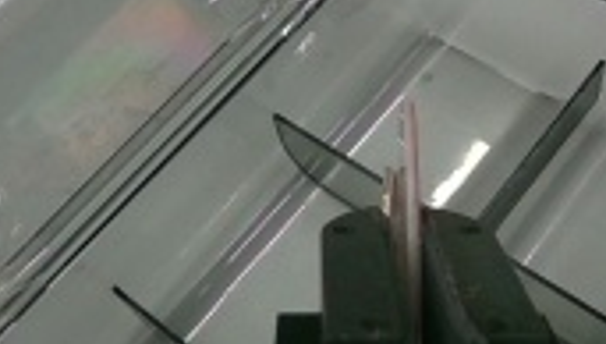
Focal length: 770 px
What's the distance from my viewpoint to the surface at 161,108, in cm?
19 cm.
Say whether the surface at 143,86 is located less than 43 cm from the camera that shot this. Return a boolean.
True
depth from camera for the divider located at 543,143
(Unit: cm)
19 cm.
